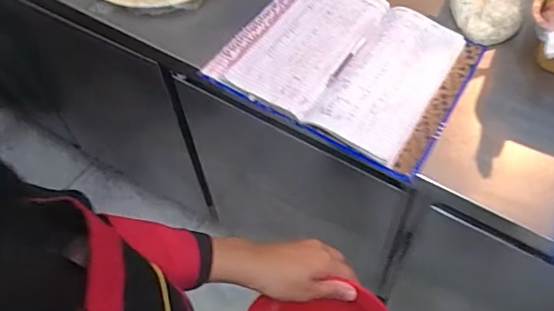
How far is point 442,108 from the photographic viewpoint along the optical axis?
710 millimetres

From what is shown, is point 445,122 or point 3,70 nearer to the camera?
point 445,122

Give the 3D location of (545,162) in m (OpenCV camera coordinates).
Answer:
(0.371, 0.011, 0.650)

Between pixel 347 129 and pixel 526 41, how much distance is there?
36.8 cm

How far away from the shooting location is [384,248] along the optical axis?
93.3 centimetres

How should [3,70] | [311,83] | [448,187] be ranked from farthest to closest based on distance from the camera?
[3,70]
[311,83]
[448,187]

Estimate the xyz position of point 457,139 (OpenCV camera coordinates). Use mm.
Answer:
(254, -21, 679)

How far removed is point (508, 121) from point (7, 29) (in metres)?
1.144

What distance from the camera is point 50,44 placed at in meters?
1.316

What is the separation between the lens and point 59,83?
137.3 cm

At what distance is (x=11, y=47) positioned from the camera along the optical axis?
132.0 cm

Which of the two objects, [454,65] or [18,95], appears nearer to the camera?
[454,65]

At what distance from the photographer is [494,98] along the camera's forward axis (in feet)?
2.349

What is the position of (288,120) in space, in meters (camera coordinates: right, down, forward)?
(0.019, -0.050, 0.722)

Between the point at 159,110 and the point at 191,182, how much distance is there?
0.221 meters

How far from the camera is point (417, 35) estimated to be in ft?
2.538

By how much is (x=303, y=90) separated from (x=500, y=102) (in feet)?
0.976

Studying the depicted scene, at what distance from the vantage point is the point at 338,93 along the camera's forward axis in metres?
0.711

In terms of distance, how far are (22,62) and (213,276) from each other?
1037 millimetres

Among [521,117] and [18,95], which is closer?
[521,117]

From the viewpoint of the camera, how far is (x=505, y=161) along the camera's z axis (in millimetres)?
657

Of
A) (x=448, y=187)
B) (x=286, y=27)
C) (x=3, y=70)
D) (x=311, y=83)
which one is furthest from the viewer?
(x=3, y=70)

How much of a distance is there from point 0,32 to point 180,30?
2.209 feet
